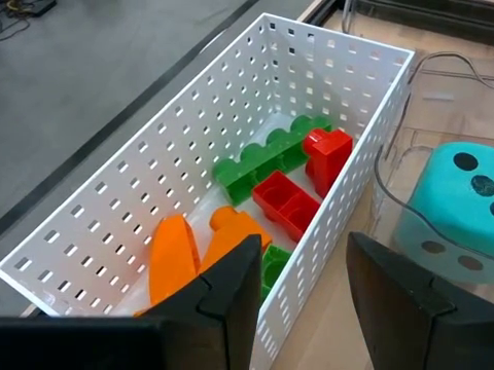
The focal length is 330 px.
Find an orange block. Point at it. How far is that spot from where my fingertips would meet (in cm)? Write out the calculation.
Where the fingertips would meet: at (307, 246), depth ≈ 11.0 cm
Orange block: at (174, 253), depth ≈ 27.0 cm
Ahead = object depth - fingertip depth = 27.0 - 11.0 = 16.0 cm
Right of the fingertips ≈ -9.3 cm
Down from the fingertips ≈ 3.4 cm
Straight-line distance = √(ahead² + right² + down²) = √(16.0² + (-9.3)² + 3.4²) = 18.8 cm
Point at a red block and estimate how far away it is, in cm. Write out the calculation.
Pixel: (290, 207)
Edges: (271, 219), (300, 188)
Size in pixels = √((300 - 271)² + (219 - 188)²) = 42 px
Physical size ≈ 3.6 cm
Depth = focal length × physical size / size in pixels = 330 × 3.6 / 42 = 28.3 cm
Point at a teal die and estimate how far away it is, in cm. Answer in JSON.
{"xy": [478, 196], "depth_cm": 22.7}
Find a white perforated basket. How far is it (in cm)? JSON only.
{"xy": [295, 70], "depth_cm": 33.4}
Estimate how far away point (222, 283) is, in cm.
7.1
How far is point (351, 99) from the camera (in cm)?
32.4
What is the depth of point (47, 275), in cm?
20.6
